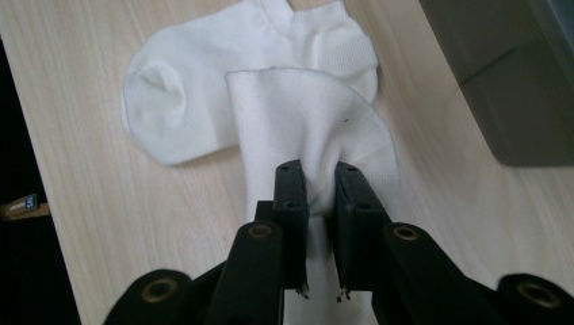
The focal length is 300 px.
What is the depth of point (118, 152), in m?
0.18
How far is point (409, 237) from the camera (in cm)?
6.6
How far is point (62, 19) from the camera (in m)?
0.18
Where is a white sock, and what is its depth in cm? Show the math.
Location: (256, 37)
Endpoints: (122, 112), (362, 31)
Size in the image = √((362 - 122)² + (112 - 31)²) = 253 px
Real size ≈ 14.9 cm
Distance from the camera = focal length · real size / size in the image = 300 · 14.9 / 253 = 17.7 cm
